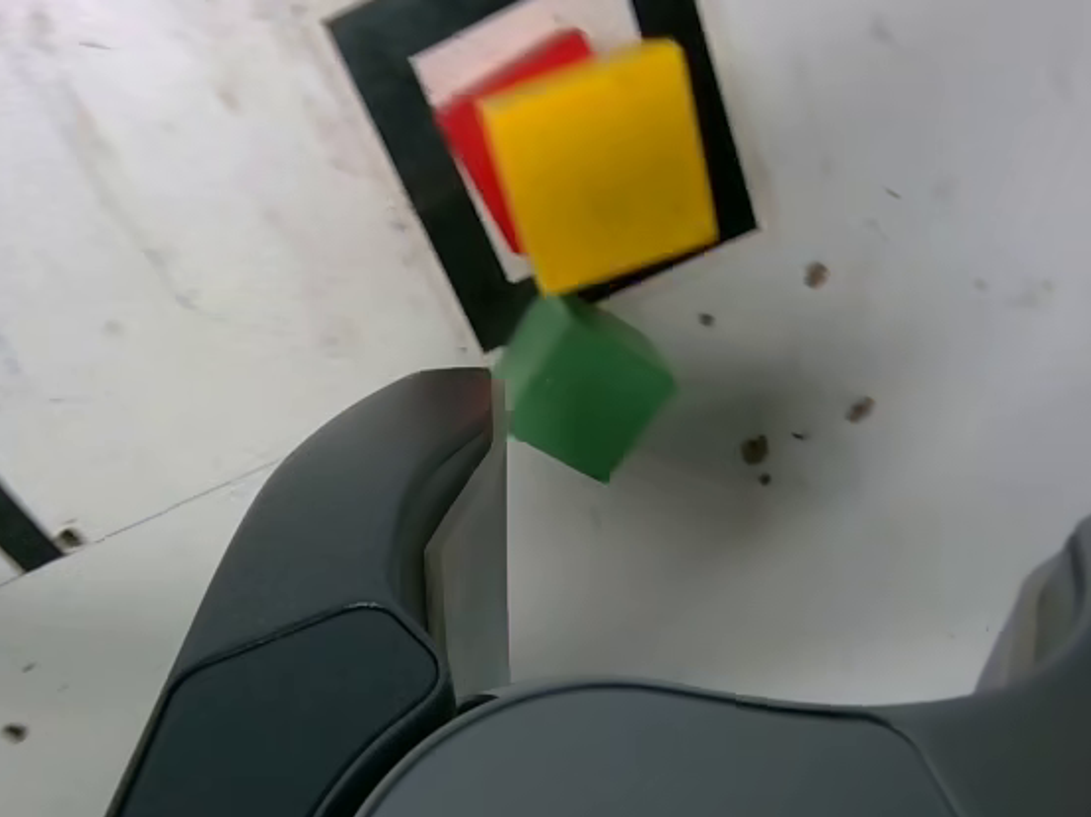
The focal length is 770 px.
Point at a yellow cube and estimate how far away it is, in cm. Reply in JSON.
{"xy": [598, 158], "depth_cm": 15.6}
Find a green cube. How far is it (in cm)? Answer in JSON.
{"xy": [586, 379], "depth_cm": 22.2}
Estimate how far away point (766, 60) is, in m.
0.221
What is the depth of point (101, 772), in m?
0.336
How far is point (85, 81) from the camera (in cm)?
21.3
